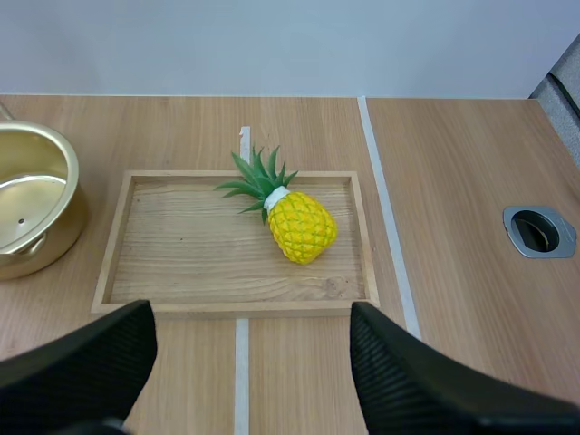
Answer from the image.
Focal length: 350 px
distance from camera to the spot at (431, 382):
6.5cm
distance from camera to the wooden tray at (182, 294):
33.6cm
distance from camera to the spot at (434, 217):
40.6cm
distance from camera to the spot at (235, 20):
39.6cm
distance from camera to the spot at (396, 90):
49.6cm
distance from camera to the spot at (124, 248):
35.6cm
